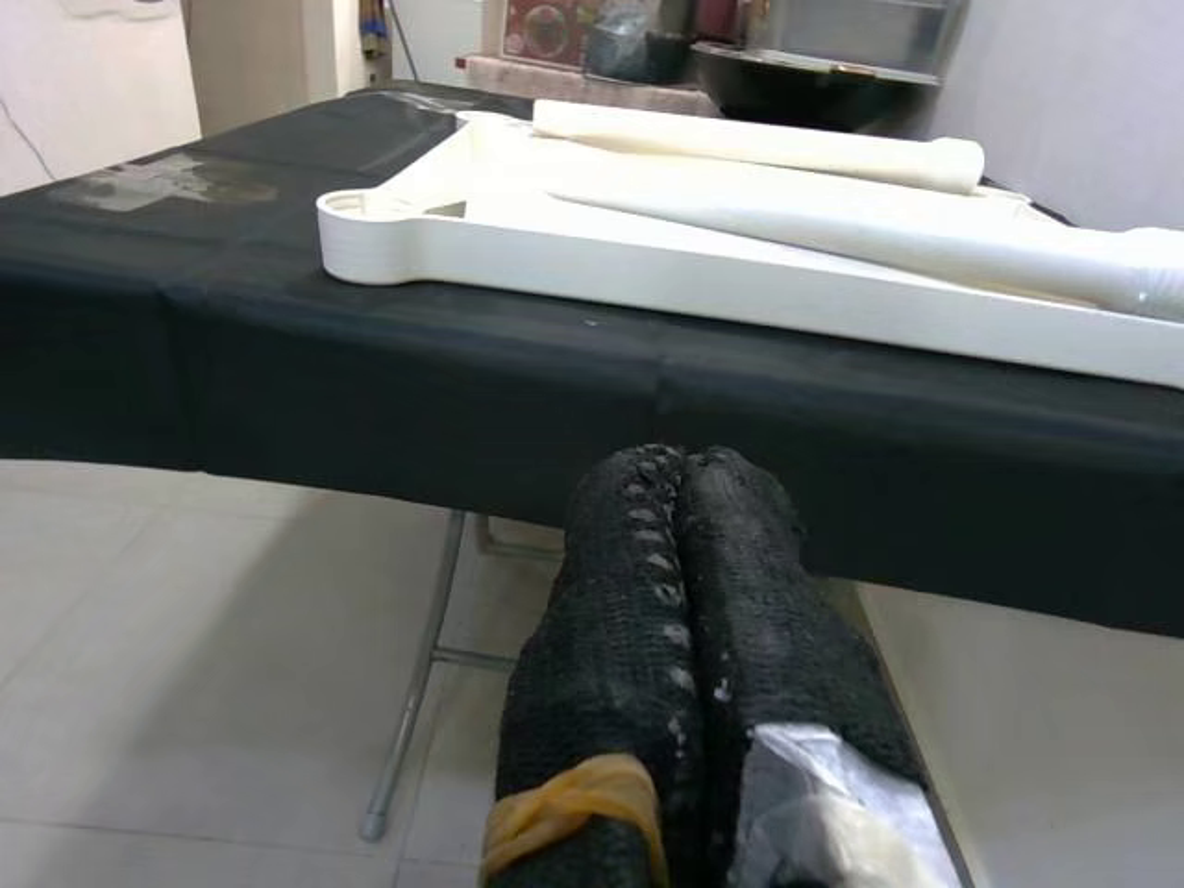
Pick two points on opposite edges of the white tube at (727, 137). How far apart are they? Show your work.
Physical size ≈ 38.2 cm
Endpoints: (536, 113), (983, 169)
Size in the image = √((983 - 536)² + (169 - 113)²) = 450 px
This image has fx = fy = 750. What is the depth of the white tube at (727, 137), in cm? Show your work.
Distance from the camera = focal length × physical size / size in the image = 750 × 38.2 / 450 = 63.7 cm
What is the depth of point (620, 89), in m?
1.47
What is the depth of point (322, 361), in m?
0.32
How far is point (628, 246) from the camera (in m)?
0.35
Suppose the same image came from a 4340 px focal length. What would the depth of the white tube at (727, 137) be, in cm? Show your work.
Distance from the camera = focal length × physical size / size in the image = 4340 × 38.2 / 450 = 368.4 cm
